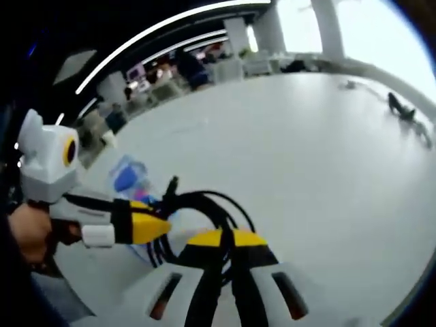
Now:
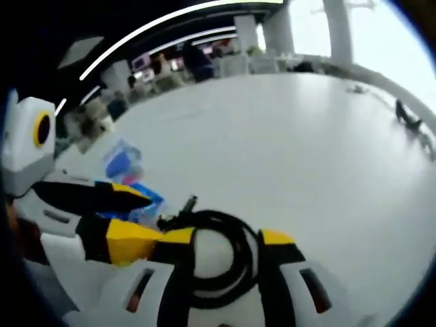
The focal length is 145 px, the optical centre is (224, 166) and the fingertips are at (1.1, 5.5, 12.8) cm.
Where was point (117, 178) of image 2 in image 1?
[128, 193]
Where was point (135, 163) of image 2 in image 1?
[141, 177]
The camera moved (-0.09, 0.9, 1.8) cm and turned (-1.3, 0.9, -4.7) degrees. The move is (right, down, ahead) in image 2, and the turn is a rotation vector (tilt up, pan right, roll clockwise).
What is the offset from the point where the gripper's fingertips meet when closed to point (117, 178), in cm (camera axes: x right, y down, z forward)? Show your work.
Match in image 1: (128, 193)
Lens distortion: too large to triangulate
Estimated depth ≈ 24.7 cm
Right of the camera ≈ -22.9 cm
Down from the camera ≈ 2.5 cm
Offset = (right, down, depth) - fingertips = (-22.9, 2.5, 24.7) - (1.1, 5.5, 12.8) = (-24.0, -3.0, 11.9) cm
Between the fingers? no
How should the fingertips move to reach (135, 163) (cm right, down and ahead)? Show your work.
Match in image 1: (141, 177)
Lens distortion: too large to triangulate
Estimated depth ≈ 27.2 cm
Right of the camera ≈ -19.4 cm
Down from the camera ≈ -0.6 cm
Offset = (right, down, depth) - fingertips = (-19.4, -0.6, 27.2) - (1.1, 5.5, 12.8) = (-20.5, -6.1, 14.4) cm
Between the fingers? no
